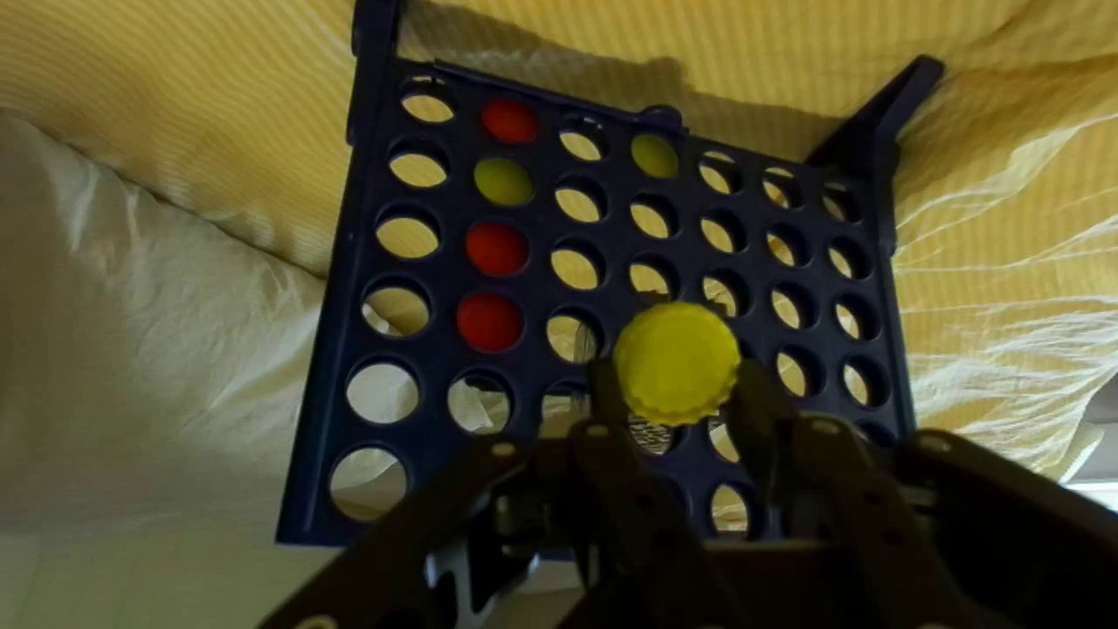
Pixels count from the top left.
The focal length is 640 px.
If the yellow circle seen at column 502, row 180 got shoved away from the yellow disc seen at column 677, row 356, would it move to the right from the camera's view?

No.

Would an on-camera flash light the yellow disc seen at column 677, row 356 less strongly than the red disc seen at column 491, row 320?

No.

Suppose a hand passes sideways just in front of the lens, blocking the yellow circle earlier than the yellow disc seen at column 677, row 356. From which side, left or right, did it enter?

Left.

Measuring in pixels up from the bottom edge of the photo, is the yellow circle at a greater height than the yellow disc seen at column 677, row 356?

Yes.

